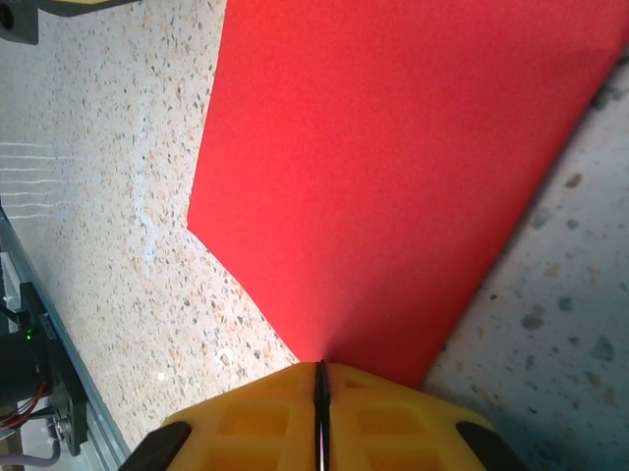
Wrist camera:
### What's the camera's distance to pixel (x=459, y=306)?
71 mm

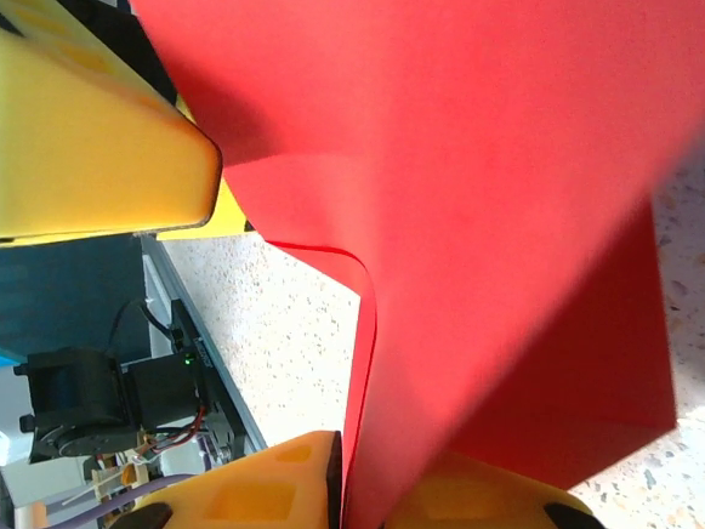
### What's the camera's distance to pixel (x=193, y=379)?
434 mm

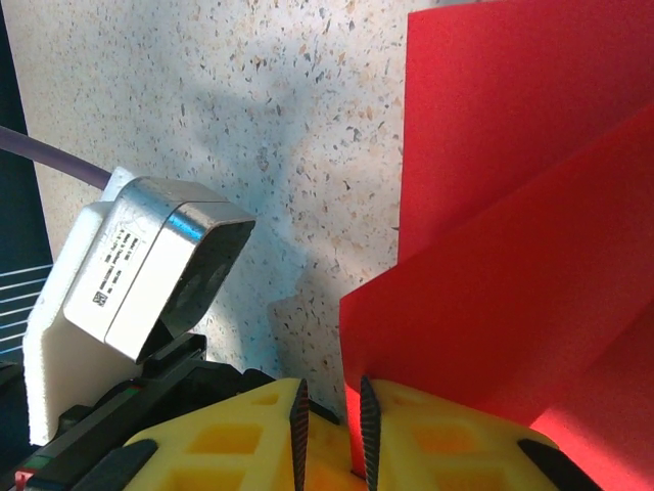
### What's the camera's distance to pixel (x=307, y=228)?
140 mm

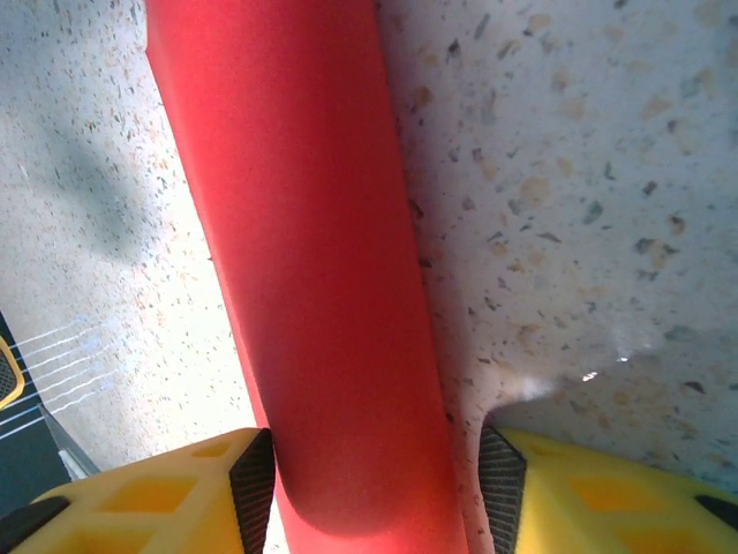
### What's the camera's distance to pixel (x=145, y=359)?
225 mm

